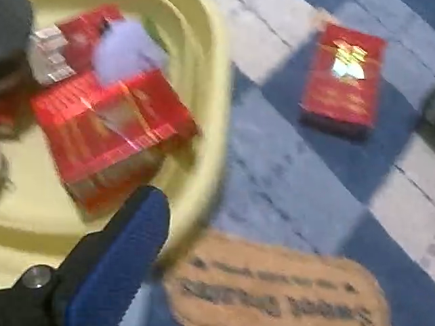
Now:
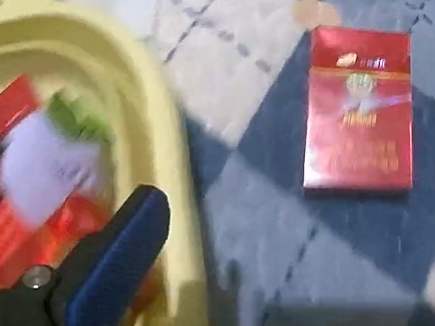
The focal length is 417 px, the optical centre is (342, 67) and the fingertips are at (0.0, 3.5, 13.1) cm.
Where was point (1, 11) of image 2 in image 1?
out of view
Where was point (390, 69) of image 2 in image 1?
[368, 57]
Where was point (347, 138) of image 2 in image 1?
[333, 89]
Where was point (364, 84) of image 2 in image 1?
[350, 61]
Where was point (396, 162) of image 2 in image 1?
[363, 109]
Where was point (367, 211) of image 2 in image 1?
[337, 143]
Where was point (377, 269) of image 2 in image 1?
[339, 182]
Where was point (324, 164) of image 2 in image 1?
[315, 100]
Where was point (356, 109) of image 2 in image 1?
[343, 74]
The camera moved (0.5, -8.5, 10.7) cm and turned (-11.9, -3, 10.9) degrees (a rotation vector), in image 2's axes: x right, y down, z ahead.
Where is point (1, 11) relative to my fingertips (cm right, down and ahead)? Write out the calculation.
Match in image 1: out of view, so can't triangulate
Depth ≈ 20.0 cm
Right of the camera ≈ -22.0 cm
Down from the camera ≈ -3.6 cm
From the fingertips = (right, down, depth) - fingertips = (-22.0, -3.6, 20.0) - (0.0, 3.5, 13.1) = (-22.0, -7.1, 6.9) cm
Between the fingers? no
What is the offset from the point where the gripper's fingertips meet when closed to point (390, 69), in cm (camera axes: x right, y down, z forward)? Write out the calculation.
Match in image 1: (368, 57)
Lens distortion: small
Corrected for the turn = (368, 57) rotated by (11.9, 3, -10.9) degrees = (380, -38)
Disparity in y = -38 - 69 = -107 px
Pixels from centre = -38 - 67 = -105 px
Depth = (focal length · move down - pixels from centre · move ahead) / disparity = (417 · (-8.5) - (-105) · 10.7) / (-107) = (-3544.5 - (-1123.5)) / (-107) = -2421 / (-107) = 22.6 cm
Right of the camera = (x - centre x) · depth / focal length = (390 - 342) · 22.6 / 417 = 2.6 cm
Down from the camera = (y - centre y) · depth / focal length = (69 - 67) · 22.6 / 417 = 0.1 cm
From the fingertips = (right, down, depth) - fingertips = (2.6, 0.1, 22.6) - (0.0, 3.5, 13.1) = (2.6, -3.4, 9.5) cm
Between the fingers? no
